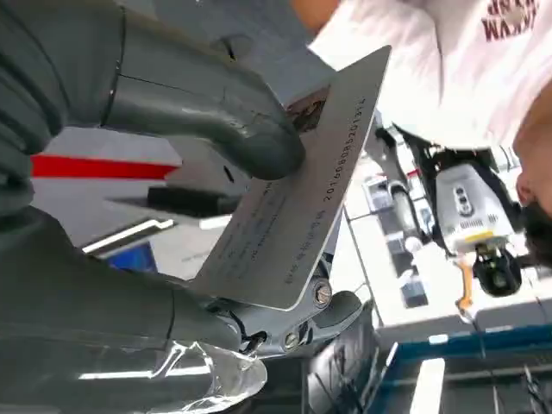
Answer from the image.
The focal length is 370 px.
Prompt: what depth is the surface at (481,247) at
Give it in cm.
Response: Looks like 162.4 cm.

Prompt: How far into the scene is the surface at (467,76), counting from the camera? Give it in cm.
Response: 61.7 cm or so.

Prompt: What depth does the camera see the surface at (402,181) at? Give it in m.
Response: I'd say 1.860 m.

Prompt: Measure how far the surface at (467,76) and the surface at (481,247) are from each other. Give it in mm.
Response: Somewhere around 1234 mm.

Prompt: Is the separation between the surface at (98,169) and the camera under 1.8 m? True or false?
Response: true

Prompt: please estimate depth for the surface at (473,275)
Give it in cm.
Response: 172.6 cm, roughly.

